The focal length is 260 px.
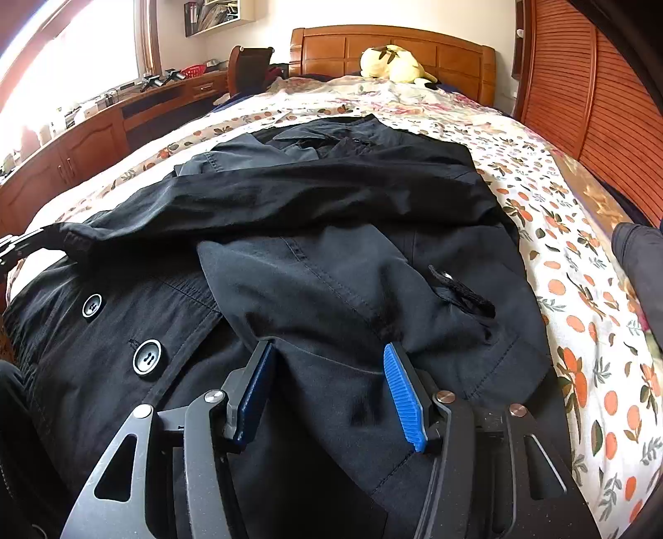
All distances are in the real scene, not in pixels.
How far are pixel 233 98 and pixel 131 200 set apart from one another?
3.642 feet

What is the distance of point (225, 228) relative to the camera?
0.162 meters

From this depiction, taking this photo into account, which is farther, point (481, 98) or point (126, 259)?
point (481, 98)

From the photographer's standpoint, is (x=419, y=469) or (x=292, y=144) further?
(x=292, y=144)

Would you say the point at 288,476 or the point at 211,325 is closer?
the point at 288,476

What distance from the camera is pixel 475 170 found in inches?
9.32

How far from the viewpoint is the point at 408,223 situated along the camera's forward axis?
0.178 m

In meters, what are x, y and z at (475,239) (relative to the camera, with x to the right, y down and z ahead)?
(0.106, -0.032, 0.167)

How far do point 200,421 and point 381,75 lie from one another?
162.4cm

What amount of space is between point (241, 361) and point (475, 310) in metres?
0.122

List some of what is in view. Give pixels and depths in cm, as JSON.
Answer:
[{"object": "coat", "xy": [332, 232], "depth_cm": 16.3}]

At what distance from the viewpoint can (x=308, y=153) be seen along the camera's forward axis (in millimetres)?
279

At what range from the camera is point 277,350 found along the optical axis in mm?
110

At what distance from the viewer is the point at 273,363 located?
0.102 m

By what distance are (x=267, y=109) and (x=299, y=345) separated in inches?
26.91

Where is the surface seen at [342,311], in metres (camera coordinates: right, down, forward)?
(0.004, 0.013, 0.116)

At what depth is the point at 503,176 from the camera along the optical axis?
29.9cm

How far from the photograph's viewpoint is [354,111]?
0.609 metres
